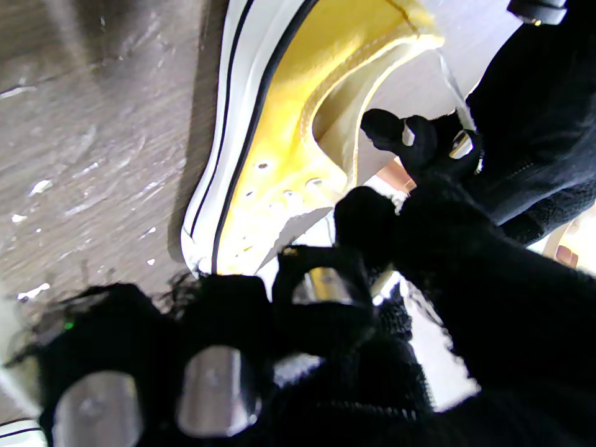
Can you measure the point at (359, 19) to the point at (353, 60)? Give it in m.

0.013 meters

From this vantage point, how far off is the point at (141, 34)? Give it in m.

0.105 meters

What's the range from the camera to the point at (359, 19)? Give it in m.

0.118 meters

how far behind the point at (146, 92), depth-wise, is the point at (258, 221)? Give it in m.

0.075 meters

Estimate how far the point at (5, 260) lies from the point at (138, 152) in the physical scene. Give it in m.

0.068 meters

